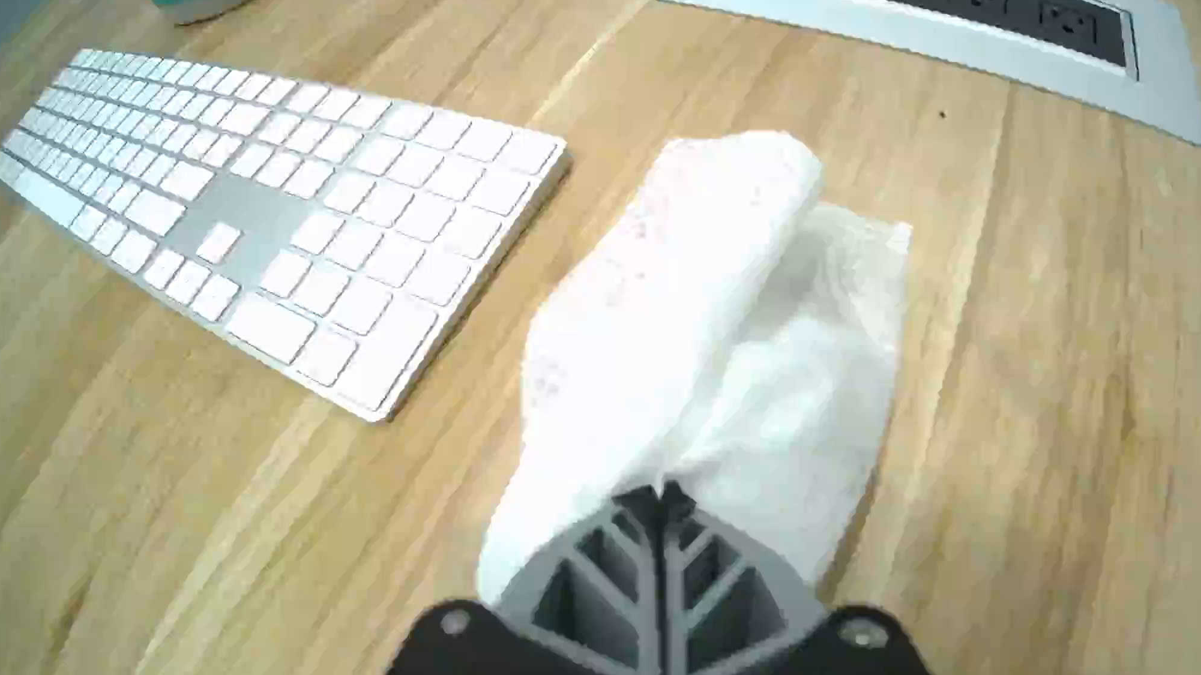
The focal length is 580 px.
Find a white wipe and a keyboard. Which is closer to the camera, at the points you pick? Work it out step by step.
White wipe: pixel (714, 353), depth ≈ 13.8 cm
Keyboard: pixel (325, 225), depth ≈ 19.8 cm
Depths: 13.8 < 19.8
Closer to the camera: white wipe
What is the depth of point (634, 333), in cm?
14.7
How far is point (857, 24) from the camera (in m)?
0.238
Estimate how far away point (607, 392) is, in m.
0.140
